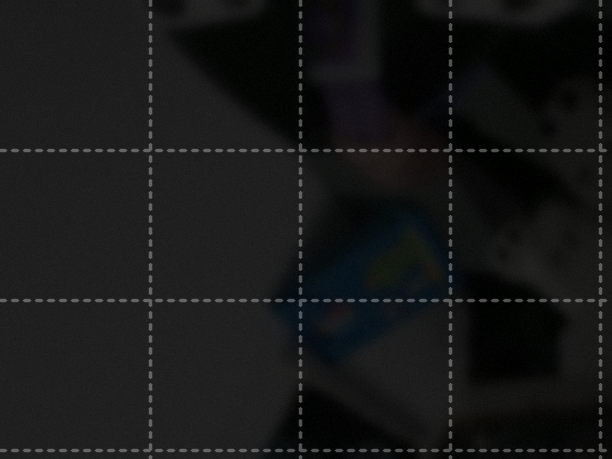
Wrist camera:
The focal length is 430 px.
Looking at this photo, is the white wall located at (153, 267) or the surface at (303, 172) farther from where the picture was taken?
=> The surface at (303, 172)
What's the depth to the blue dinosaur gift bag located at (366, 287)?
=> 68.6 cm
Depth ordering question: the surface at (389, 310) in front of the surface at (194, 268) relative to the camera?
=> No
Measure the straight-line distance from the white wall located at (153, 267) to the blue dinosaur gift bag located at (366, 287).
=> 32.9 cm
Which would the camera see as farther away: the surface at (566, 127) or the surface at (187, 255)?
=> The surface at (187, 255)
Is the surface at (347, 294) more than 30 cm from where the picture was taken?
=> Yes
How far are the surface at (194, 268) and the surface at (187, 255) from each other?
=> 2.0 cm
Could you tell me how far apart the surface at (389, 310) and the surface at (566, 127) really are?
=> 63.9 cm
